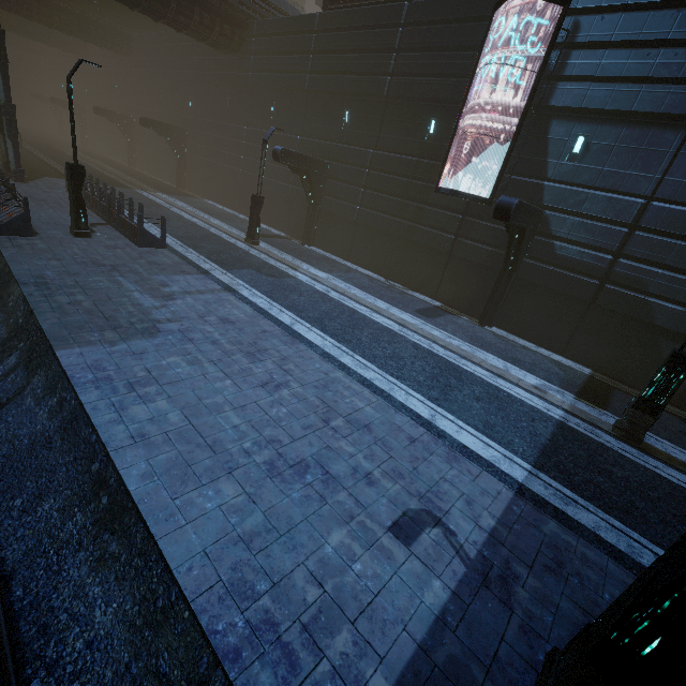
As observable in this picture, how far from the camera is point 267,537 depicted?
4.34 metres

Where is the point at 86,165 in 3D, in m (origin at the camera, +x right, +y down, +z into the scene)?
(-22.99, -15.89, 30.72)

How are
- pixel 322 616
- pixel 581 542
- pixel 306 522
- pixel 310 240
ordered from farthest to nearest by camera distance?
1. pixel 310 240
2. pixel 581 542
3. pixel 306 522
4. pixel 322 616

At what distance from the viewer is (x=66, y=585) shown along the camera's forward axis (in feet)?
13.5

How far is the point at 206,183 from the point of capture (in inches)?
1163

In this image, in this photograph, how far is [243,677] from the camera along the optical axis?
10.2 ft

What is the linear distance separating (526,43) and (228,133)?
815 inches

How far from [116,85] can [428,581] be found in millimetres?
54038

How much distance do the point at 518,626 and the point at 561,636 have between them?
540 millimetres

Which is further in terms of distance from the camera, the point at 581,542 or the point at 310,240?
the point at 310,240

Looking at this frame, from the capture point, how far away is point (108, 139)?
4303cm

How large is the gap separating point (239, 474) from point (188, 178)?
33849mm

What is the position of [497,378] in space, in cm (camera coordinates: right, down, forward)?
(468, 109, 1037)

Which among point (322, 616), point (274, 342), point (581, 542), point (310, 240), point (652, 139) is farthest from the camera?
point (310, 240)

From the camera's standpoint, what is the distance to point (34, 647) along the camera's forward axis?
370 cm

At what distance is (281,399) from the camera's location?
6949 millimetres

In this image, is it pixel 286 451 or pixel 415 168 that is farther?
pixel 415 168

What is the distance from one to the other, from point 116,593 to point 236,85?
29.8 metres

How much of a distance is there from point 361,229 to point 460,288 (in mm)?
6727

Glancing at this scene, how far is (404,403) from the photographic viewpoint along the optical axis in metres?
7.89

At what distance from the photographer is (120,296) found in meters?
9.35

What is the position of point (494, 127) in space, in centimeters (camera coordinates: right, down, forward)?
(623, -886, 1408)

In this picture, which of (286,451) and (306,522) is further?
(286,451)
